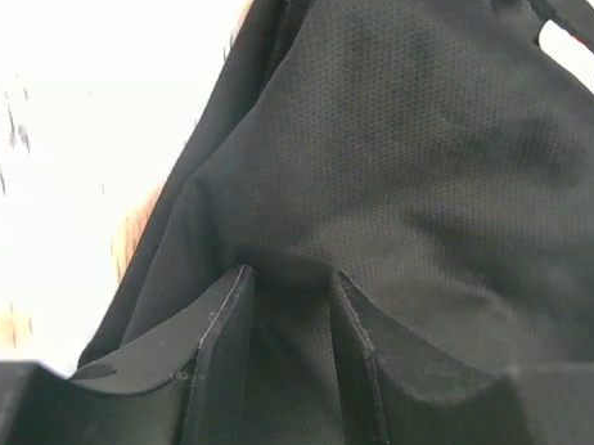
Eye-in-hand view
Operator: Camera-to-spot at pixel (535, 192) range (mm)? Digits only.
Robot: 168
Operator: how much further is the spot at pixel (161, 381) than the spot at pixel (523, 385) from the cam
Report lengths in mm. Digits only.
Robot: 34
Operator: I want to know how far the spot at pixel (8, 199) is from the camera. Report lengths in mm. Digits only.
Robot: 127
